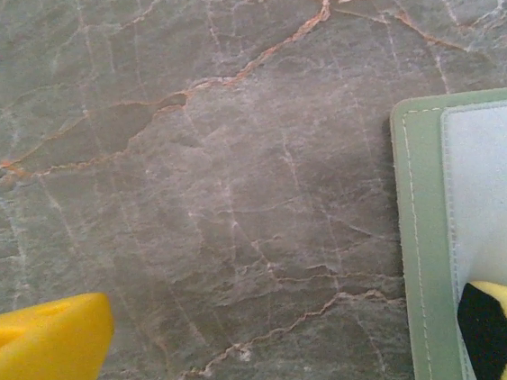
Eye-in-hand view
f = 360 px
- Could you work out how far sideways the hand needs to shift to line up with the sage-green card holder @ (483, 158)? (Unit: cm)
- 5.3 centimetres to the right
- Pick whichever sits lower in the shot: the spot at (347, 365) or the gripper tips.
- the spot at (347, 365)
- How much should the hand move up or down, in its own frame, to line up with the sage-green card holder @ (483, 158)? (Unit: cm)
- 3.4 centimetres up
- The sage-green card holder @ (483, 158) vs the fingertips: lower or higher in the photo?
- higher
